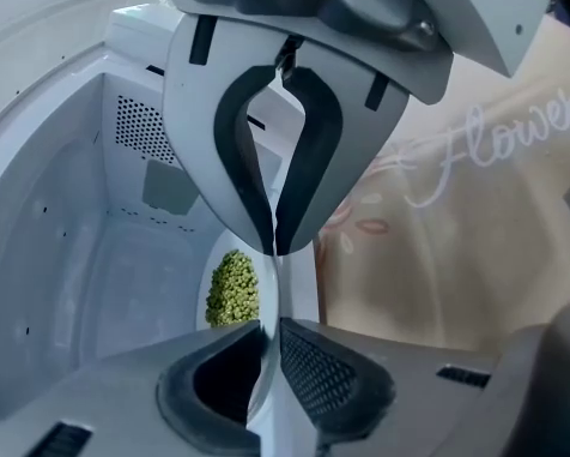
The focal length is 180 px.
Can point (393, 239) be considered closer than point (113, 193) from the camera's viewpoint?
Yes

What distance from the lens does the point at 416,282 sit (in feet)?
0.339

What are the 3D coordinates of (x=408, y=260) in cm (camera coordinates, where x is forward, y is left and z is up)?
(11.1, -8.5, -2.1)

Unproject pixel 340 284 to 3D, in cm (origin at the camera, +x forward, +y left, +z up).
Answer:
(13.9, -4.5, -4.5)

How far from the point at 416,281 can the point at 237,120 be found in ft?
0.459

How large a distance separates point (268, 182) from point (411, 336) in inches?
6.56

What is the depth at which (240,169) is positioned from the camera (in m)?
0.089

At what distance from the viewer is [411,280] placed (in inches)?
4.17

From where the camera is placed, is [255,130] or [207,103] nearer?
[207,103]

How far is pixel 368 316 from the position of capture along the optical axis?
0.117 meters

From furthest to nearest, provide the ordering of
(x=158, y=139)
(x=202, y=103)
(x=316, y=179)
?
(x=158, y=139)
(x=316, y=179)
(x=202, y=103)

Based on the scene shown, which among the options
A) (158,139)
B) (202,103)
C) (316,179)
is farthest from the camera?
(158,139)

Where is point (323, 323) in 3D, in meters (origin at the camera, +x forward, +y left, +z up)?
(0.136, -0.033, -0.076)

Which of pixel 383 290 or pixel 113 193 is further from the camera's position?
pixel 113 193

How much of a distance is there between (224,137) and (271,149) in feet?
0.293

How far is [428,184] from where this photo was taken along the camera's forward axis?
0.114 metres

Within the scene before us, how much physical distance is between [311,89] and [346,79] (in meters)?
0.015

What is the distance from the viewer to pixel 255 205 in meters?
0.099

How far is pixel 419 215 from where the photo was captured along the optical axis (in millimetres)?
114

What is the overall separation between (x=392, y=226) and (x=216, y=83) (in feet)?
0.451

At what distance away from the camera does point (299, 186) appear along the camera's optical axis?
0.097 metres

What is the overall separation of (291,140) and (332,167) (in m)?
0.123

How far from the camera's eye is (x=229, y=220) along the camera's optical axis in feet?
0.328
